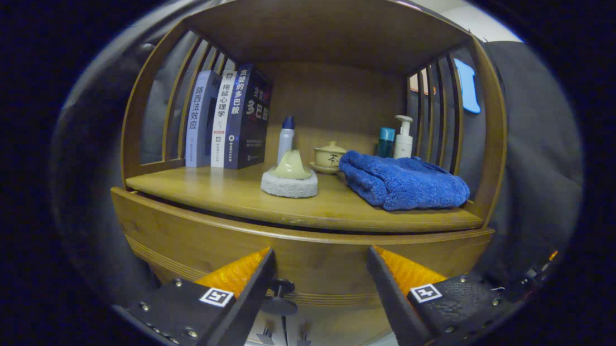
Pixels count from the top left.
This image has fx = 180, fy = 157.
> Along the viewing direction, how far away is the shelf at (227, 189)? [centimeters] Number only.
22.3
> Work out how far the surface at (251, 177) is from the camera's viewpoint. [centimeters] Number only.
30.5
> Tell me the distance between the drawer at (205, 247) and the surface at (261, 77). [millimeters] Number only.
428
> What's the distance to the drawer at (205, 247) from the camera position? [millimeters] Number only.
140
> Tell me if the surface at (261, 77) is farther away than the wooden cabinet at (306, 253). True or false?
True
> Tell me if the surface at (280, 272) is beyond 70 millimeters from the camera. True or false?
True
